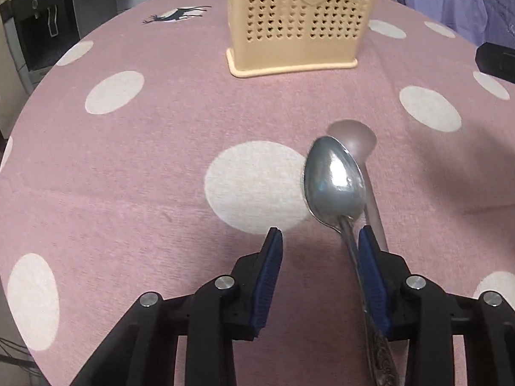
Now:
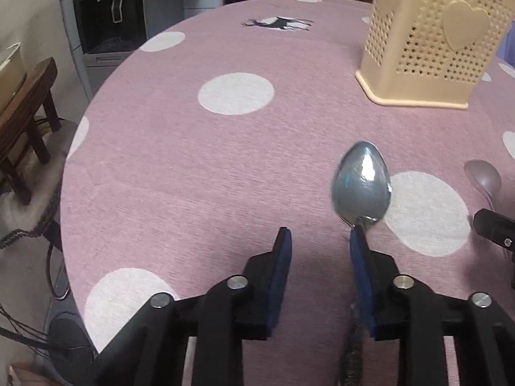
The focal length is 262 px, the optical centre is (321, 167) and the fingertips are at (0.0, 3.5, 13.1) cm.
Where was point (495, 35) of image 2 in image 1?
out of view
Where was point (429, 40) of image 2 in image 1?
[275, 0]
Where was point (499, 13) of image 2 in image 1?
out of view
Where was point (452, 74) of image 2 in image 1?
[321, 31]
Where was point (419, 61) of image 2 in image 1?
[272, 24]
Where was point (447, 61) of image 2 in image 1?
[308, 18]
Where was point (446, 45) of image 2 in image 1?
[300, 1]
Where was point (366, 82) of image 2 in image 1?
[232, 58]
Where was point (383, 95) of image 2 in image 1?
[243, 67]
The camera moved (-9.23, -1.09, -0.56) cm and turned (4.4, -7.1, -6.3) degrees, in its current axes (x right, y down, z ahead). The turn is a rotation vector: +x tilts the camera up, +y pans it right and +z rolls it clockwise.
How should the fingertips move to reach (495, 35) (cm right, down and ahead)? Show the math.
Match in image 1: out of view, so can't triangulate
Estimated depth ≈ 19.0 cm
Right of the camera ≈ 17.1 cm
Down from the camera ≈ -12.9 cm
From the fingertips = (right, down, depth) - fingertips = (17.1, -12.9, 19.0) - (0.0, 3.5, 13.1) = (17.1, -16.4, 5.9) cm
Between the fingers? no
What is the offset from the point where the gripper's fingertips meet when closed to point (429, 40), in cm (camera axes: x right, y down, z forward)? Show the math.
Match in image 1: (275, 0)
Lens distortion: too large to triangulate
Estimated depth ≈ 19.2 cm
Right of the camera ≈ 9.3 cm
Down from the camera ≈ -10.9 cm
From the fingertips = (right, down, depth) - fingertips = (9.3, -10.9, 19.2) - (0.0, 3.5, 13.1) = (9.3, -14.4, 6.1) cm
Between the fingers? no
